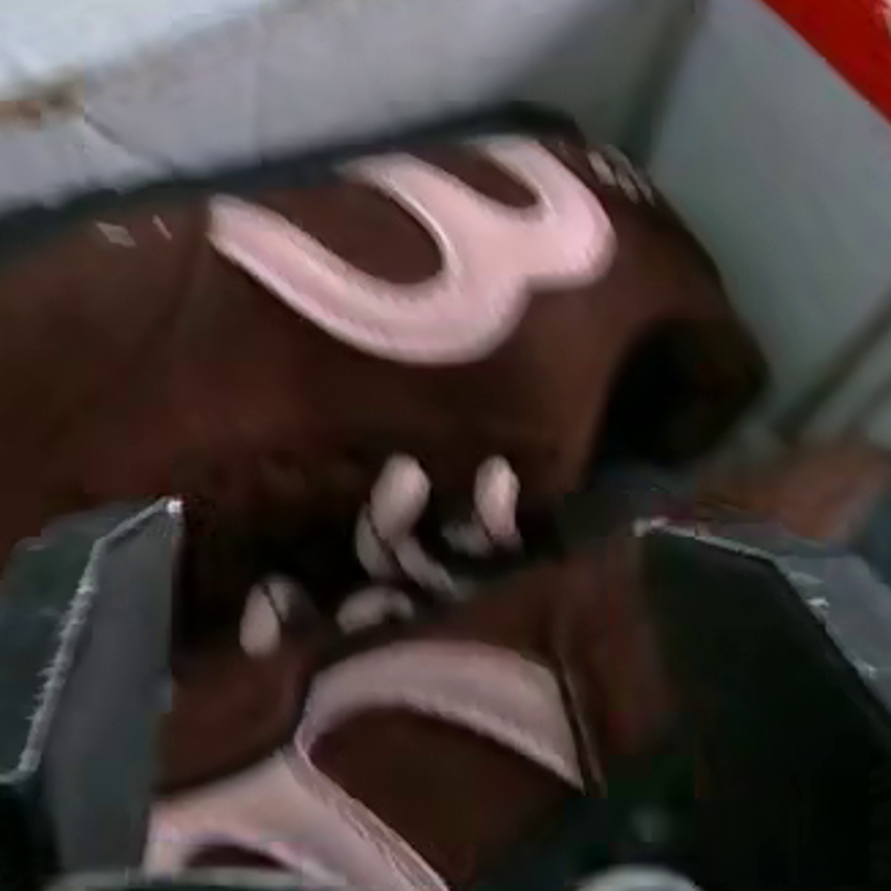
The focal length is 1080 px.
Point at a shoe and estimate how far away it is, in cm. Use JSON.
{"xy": [470, 295], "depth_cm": 16.4}
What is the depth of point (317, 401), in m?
0.157
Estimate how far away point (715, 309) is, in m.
0.188
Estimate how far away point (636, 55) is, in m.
0.191
